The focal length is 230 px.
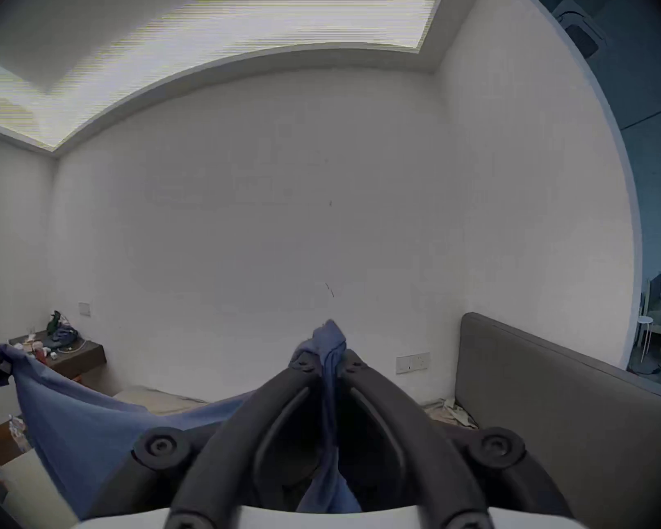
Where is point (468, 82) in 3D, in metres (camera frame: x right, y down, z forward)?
(0.654, -0.844, 0.744)

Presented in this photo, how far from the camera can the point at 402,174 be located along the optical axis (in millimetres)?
1002

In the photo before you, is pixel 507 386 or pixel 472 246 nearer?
pixel 507 386

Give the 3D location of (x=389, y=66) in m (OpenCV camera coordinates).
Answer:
(0.338, -1.112, 0.974)

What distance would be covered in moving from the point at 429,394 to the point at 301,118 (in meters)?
1.565

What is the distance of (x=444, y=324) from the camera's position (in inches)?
40.69

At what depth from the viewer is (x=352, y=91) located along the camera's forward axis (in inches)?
38.75

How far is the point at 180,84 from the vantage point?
92.0 cm

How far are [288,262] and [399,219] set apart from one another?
0.535 m

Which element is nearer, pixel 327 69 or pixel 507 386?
pixel 507 386

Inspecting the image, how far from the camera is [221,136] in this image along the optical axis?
1015 millimetres

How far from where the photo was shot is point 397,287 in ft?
3.380

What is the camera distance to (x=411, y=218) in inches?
39.83

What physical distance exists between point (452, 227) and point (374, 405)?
3.670ft

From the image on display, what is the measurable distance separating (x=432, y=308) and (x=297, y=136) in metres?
1.049

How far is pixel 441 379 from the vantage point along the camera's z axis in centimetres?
104.7

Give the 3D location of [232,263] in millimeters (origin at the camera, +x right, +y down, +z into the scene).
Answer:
(-460, -5, 1039)

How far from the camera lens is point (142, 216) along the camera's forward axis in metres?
1.037

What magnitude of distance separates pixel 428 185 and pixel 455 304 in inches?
22.93

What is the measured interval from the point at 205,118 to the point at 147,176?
48.4 cm
